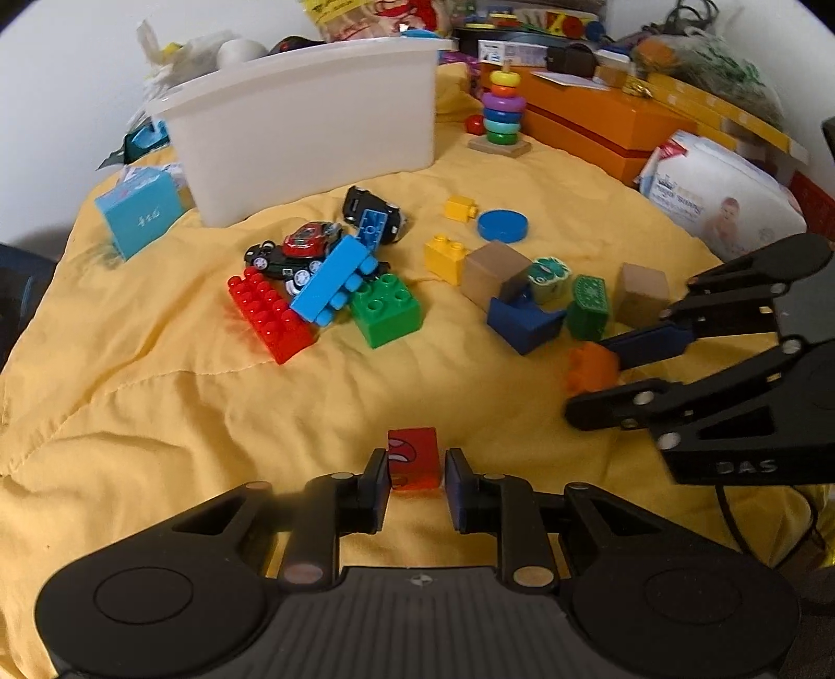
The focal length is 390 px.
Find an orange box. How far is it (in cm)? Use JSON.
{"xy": [600, 123], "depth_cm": 31.8}
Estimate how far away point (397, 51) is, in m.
0.242
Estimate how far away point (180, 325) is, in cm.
22.0
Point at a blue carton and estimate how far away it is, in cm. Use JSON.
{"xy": [139, 212], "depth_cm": 28.3}
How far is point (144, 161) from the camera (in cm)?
38.9
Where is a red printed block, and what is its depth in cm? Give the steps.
Position in the image: (414, 458)
Edges: (411, 428), (417, 491)
Size in pixels = √((417 - 411)² + (491 - 428)²) = 63 px
True size ≈ 2.5 cm
Distance from the camera = focal length × true size / size in pixels = 390 × 2.5 / 63 = 15.5 cm
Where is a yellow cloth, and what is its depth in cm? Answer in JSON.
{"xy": [157, 397], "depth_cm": 18.2}
